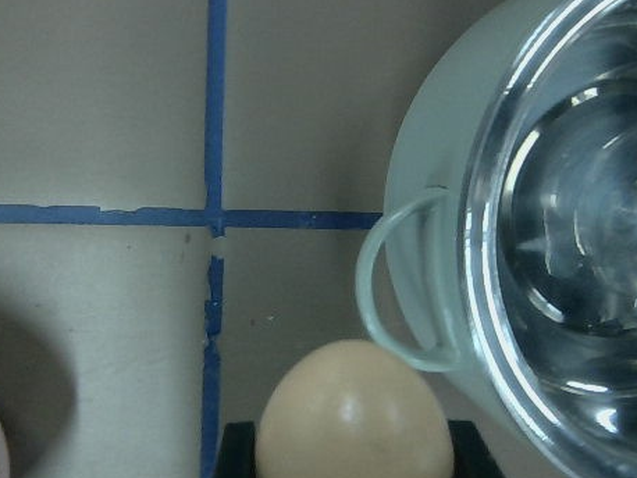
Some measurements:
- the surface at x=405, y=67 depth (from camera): 14.3 in
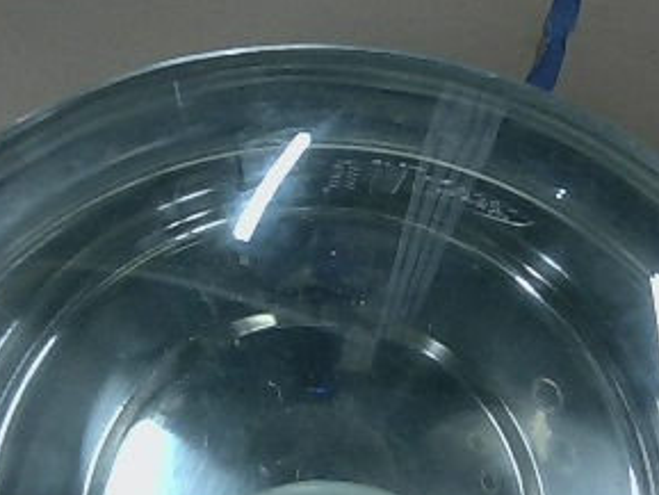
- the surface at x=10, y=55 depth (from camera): 14.0 in
